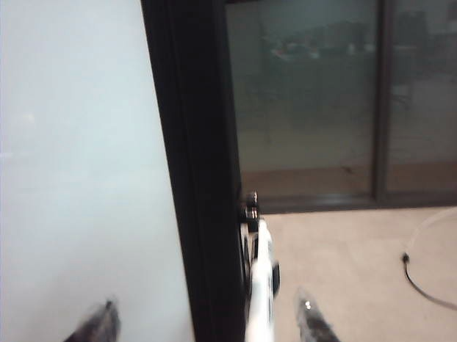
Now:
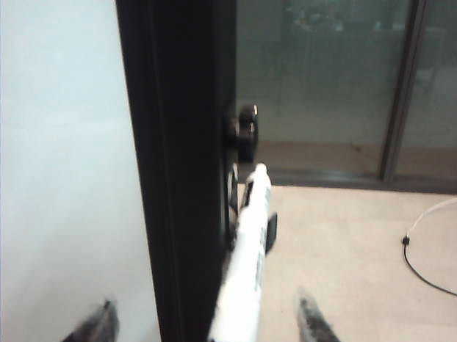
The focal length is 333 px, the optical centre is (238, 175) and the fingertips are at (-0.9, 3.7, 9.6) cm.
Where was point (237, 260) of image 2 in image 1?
[254, 305]
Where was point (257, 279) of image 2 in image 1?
[270, 318]
